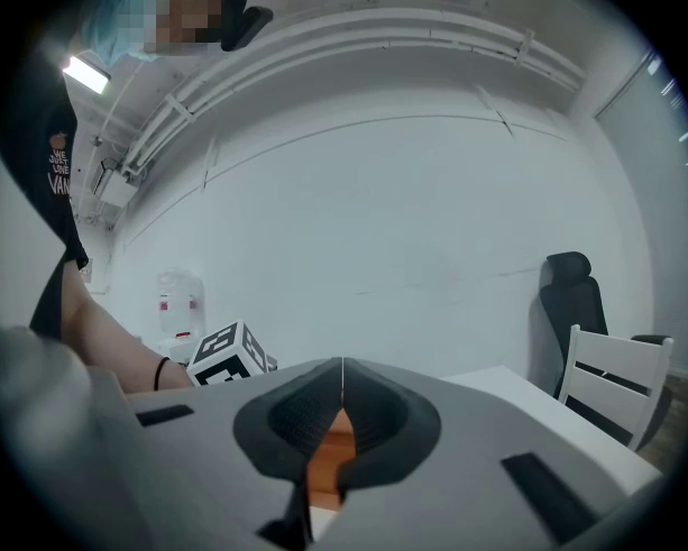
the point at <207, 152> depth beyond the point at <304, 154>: 22.3 cm
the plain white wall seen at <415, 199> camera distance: 77.9 cm
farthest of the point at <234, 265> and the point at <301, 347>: the point at <234, 265>
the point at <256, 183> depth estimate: 100.3 cm
